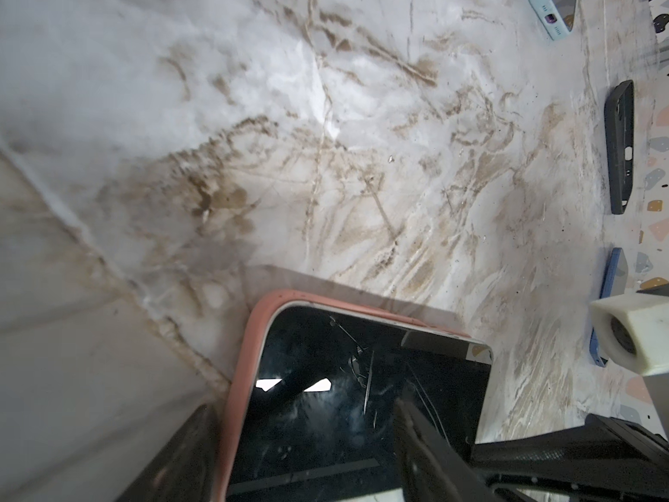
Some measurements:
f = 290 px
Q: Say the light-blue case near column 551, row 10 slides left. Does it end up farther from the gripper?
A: no
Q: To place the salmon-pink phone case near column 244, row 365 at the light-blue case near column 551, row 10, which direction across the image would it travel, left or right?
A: right
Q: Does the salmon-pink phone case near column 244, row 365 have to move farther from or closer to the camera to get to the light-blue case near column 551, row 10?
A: farther
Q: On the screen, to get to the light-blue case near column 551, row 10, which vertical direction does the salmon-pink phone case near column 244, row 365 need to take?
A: up
